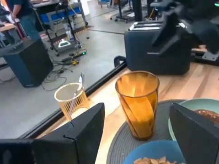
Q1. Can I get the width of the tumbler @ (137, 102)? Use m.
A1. Approximately 0.075 m.

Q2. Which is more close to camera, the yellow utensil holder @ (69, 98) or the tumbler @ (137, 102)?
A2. The tumbler.

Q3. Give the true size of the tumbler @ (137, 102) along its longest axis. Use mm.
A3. Approximately 155 mm.

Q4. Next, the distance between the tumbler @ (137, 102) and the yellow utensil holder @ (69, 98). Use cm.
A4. Approximately 21.8 cm.

